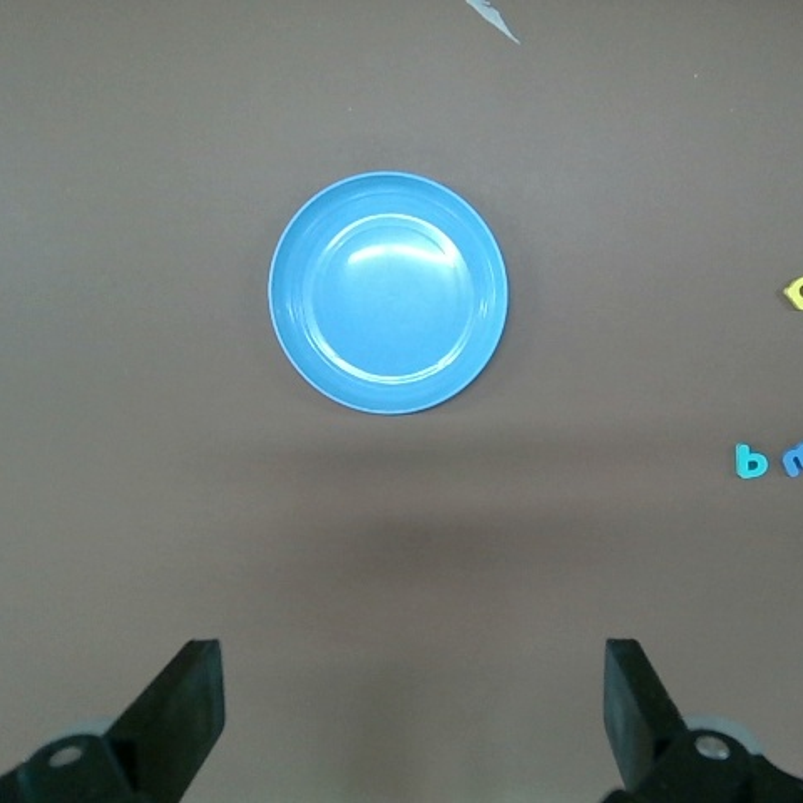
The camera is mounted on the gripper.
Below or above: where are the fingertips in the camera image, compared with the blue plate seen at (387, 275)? below
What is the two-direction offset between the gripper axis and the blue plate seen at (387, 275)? left: 4.9cm and up: 14.1cm
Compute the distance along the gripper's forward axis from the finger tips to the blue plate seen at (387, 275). 40.0cm
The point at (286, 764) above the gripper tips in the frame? no
